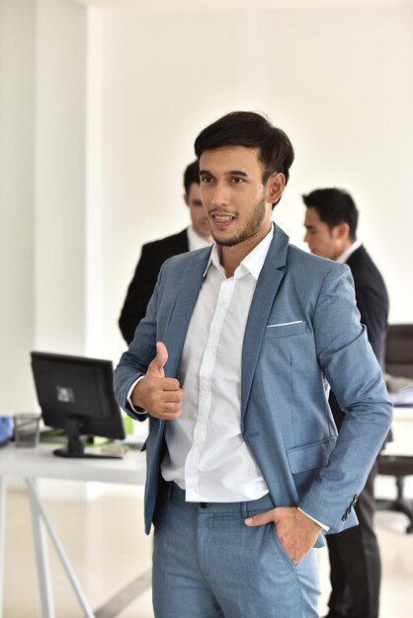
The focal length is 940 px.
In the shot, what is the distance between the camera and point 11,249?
6344mm

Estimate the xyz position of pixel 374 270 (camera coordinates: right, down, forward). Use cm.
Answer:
(65, -15, 359)

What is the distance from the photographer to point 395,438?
5.08 m

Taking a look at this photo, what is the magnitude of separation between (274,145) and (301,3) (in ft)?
13.6

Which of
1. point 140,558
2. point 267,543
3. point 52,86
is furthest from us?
point 52,86

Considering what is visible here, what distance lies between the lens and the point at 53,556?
5.09m

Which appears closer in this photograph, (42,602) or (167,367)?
(167,367)

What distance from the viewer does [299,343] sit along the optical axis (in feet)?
5.95

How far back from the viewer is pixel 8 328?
6.34 meters

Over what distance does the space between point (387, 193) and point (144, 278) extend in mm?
2930

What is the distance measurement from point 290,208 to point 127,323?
276 cm

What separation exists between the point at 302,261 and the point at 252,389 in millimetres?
283

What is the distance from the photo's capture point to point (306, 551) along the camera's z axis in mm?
1812

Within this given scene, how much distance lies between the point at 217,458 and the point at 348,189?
4748 millimetres

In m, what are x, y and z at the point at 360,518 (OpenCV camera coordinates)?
(0.59, 0.80, 3.57)

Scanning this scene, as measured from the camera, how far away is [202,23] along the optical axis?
625 centimetres

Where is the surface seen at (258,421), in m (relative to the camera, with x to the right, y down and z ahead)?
(0.10, 0.22, 1.82)

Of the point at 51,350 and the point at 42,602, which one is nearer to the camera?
the point at 42,602

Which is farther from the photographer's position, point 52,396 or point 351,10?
point 351,10

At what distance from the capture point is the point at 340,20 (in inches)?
244

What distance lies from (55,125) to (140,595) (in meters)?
3.09

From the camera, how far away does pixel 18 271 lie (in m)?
6.34

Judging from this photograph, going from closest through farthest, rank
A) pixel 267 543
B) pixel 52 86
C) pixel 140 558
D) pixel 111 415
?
1. pixel 267 543
2. pixel 111 415
3. pixel 140 558
4. pixel 52 86
